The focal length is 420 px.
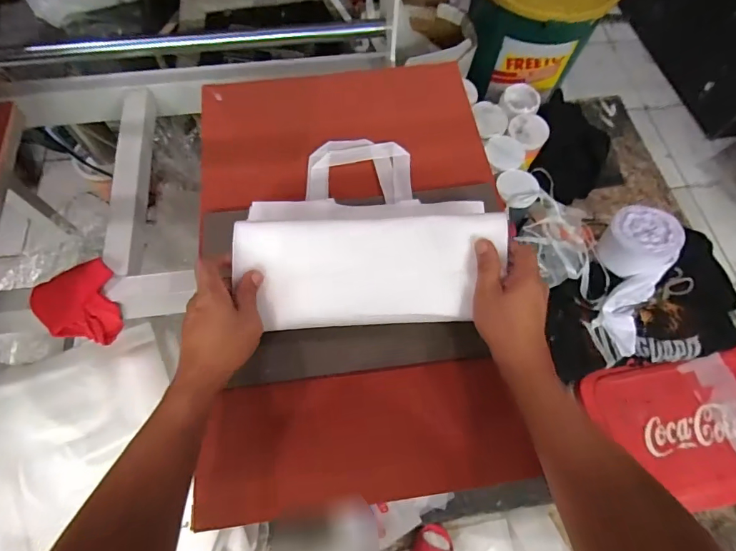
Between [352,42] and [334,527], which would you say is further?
[334,527]

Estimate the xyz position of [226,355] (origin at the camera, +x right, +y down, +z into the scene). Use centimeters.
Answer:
(-13.3, 7.5, 39.6)

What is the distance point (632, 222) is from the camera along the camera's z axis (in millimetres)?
926

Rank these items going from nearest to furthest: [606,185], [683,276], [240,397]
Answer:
[240,397], [683,276], [606,185]

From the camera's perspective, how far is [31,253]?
3.846ft

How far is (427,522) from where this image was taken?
118.9 centimetres

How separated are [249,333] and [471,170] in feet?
1.527

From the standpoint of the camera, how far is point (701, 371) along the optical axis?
0.970 meters

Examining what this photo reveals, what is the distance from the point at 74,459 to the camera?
639 mm

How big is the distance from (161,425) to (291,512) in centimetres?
18.8

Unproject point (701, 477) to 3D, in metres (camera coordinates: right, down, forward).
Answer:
(0.705, 0.427, 0.890)

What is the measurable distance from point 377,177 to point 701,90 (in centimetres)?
180.4

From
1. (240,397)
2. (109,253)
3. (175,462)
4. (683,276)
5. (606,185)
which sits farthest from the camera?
(606,185)

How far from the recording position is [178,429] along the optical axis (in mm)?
347

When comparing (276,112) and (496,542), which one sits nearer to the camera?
(276,112)

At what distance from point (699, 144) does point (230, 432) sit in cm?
200.8

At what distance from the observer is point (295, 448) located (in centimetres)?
46.3

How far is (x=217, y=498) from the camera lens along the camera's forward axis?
0.428m

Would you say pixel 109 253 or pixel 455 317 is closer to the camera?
pixel 455 317

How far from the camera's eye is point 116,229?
64.1 centimetres

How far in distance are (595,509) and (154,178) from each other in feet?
3.759

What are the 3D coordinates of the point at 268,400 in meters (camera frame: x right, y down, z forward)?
(-0.109, 0.137, 0.461)

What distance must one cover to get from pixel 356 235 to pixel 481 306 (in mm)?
157
